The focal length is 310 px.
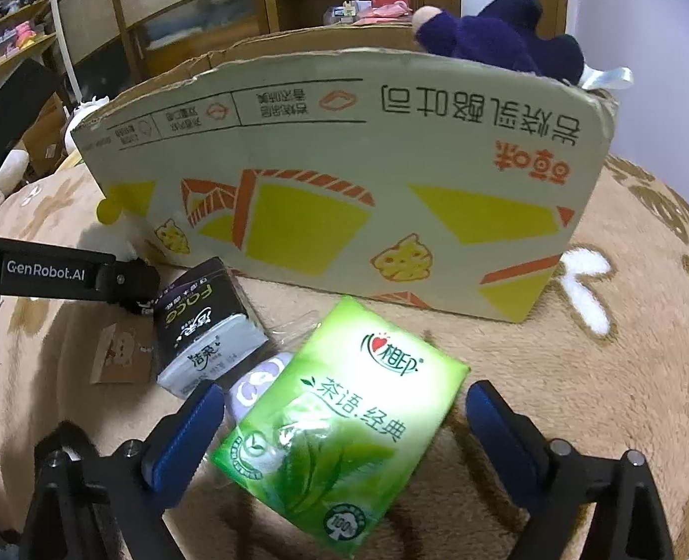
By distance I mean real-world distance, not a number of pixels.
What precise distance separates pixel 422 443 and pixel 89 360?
7.31 inches

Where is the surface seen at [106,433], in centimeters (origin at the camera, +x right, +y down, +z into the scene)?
(-12.2, 7.5, 10.6)

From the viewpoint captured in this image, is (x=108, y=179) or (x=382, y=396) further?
(x=108, y=179)

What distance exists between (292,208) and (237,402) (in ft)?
0.26

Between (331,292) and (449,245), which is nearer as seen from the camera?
(449,245)

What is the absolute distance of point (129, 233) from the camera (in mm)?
161

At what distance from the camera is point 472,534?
0.07 metres

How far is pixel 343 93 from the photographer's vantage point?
72 millimetres

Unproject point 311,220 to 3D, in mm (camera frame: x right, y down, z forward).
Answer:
(-12, -23, 116)

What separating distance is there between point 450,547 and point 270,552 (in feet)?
0.21

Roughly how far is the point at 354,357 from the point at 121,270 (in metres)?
0.12

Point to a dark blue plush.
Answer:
(492, 39)

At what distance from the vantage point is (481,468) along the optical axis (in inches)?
3.56

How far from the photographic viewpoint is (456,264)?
11.2cm

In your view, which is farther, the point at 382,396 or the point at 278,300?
the point at 278,300

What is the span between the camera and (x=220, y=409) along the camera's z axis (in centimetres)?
9.9

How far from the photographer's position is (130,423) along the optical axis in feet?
0.36

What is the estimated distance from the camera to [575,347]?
113 millimetres
